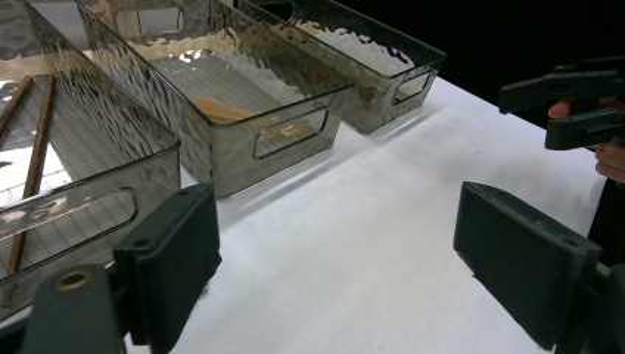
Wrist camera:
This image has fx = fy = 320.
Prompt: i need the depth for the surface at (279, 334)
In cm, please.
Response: Roughly 20.0 centimeters.

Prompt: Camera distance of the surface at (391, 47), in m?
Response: It's roughly 0.470 meters from the lens.

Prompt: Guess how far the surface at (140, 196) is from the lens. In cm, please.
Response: The camera is 19.3 centimeters from the surface at (140, 196).

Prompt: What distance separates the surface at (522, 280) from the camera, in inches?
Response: Roughly 2.6 inches from the viewpoint.

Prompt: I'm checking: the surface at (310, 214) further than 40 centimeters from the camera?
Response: No.

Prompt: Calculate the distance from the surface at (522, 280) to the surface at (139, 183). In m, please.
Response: The distance is about 0.188 meters.

